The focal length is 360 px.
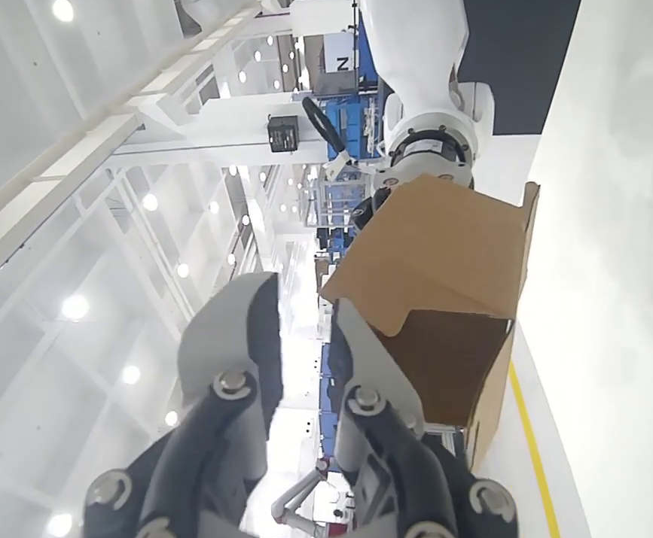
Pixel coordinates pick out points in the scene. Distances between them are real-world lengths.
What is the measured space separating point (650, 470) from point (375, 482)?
1.401 feet

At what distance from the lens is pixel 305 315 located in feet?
25.753

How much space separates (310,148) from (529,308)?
5756mm

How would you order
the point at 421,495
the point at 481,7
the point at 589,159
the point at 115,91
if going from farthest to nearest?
the point at 115,91, the point at 481,7, the point at 589,159, the point at 421,495

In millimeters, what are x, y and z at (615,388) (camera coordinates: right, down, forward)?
(322, 132, 398)

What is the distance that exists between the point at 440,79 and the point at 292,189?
731.7 centimetres

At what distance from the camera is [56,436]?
14.144 ft

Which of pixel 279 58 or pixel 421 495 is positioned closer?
pixel 421 495

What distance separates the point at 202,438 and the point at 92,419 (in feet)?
20.629

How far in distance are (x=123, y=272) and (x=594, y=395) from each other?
19.716 ft

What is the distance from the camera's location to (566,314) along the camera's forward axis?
0.511m

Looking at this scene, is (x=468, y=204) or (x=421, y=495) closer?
(x=421, y=495)

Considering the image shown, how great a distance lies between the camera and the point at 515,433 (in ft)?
6.830

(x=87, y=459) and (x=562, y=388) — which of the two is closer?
(x=562, y=388)

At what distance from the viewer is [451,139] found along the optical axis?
0.317 m

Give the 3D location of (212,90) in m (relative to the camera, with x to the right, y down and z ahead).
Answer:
(-2.109, -3.286, 6.759)

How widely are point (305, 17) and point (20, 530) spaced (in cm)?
872.8

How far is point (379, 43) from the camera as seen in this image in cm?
34.7

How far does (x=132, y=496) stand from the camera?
6.5cm

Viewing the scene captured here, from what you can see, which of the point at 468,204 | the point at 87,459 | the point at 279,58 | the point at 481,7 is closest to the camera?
the point at 468,204

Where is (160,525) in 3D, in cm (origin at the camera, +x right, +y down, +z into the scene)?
(-2.9, 4.5, 5.6)

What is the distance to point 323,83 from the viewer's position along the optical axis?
19.547ft

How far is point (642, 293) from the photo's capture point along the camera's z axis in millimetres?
373
